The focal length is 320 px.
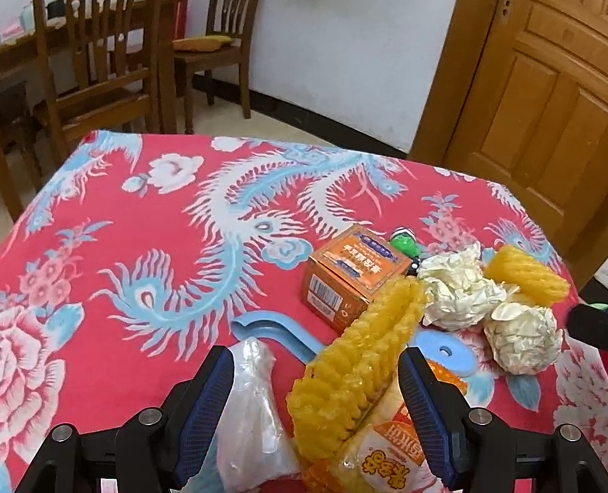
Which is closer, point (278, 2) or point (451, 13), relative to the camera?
point (451, 13)

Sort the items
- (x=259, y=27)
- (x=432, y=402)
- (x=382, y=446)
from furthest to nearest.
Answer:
1. (x=259, y=27)
2. (x=382, y=446)
3. (x=432, y=402)

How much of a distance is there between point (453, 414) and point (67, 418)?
0.194 m

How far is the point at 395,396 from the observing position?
0.145 meters

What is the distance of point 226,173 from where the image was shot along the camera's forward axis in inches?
12.19

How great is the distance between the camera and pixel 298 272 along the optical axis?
23.0 cm

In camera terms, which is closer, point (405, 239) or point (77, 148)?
point (405, 239)

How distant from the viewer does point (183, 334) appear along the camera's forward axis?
0.183 meters

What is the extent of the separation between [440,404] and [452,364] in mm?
122

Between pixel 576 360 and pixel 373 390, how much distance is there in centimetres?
23.2

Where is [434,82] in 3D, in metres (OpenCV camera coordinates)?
(0.502, -0.659, 1.087)

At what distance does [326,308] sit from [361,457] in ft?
0.295

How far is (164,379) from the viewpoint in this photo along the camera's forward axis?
0.525 ft

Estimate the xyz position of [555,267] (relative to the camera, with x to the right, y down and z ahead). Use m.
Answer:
(0.272, 0.018, 0.273)

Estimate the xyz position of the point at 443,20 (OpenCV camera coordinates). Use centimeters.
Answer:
(51.0, -87.4, 92.6)

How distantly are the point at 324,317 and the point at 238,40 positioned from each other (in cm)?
175.2

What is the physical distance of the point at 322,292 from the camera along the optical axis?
185 millimetres

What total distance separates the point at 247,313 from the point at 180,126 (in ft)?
5.358

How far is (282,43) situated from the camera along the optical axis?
4.738 feet

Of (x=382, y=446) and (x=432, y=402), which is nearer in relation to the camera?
(x=432, y=402)

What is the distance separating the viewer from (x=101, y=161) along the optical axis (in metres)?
0.309

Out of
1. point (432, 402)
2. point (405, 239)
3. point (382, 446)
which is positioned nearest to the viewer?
point (432, 402)
